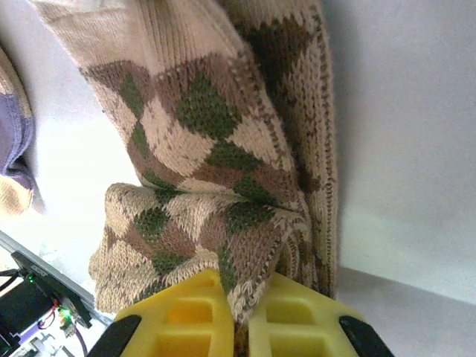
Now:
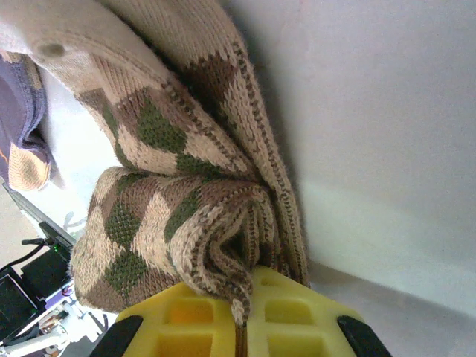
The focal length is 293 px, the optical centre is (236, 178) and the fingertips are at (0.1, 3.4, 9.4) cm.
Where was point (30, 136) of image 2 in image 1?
[15, 163]
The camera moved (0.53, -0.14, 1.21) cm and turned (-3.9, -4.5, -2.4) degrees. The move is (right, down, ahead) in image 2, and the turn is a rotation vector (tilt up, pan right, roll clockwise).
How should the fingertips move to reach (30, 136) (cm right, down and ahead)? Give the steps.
Same point in image 1: (15, 163)
Lens distortion: small
With the camera's turn undone = (15, 163) rotated by (3.9, 4.5, 2.4) degrees = (49, 136)
Shift in x = 49 - 30 = 19 px
Pixels from centre = 49 - 236 = -187 px
Depth = (focal length * move right - pixels from centre * move ahead) / shift = (293 * 0.53 - (-187) * 1.21) / 19 = (155.29 - (-226.27)) / 19 = 381.56 / 19 = 20.1 cm
Right of the camera ~ -14.3 cm
Down from the camera ~ -2.9 cm
Offset = (right, down, depth) - fingertips = (-14.3, -2.9, 20.1) - (0.1, 3.4, 9.4) = (-14.4, -6.3, 10.7) cm
Between the fingers? no
